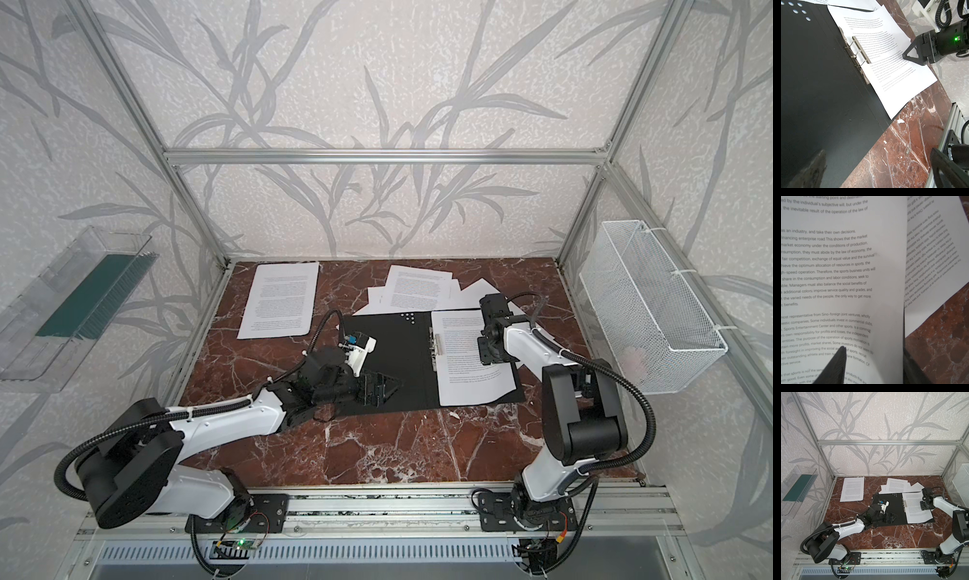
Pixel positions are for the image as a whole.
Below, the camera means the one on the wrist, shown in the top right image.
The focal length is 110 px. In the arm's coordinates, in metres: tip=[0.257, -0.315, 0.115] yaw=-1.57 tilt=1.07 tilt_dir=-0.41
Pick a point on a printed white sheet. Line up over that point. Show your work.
Printed white sheet: pixel (890, 73)
Spot straight below the gripper: (838, 153)
Gap right in the image ≈ 0.122 m
Gap up in the image ≈ 0.198 m
Image right, in the arm's axes = (cos(yaw), sin(yaw)) = (cos(-1.57), sin(-1.57)) = (0.001, -1.000)
Image up, in the arm's axes = (-sin(yaw), cos(yaw)) = (1.000, 0.001)
Move = gap right · image right + gap up · image up = 0.122 · (0.001, -1.000) + 0.198 · (1.000, 0.001) = (0.198, -0.122) m
Goal = tip + move = (0.257, -0.315) + (0.198, -0.122) = (0.455, -0.437) m
Distance to move = √(0.198² + (-0.122)²) = 0.233 m
Lined up before the move (within 0.02 m)? 0.233 ≥ 0.02, so no
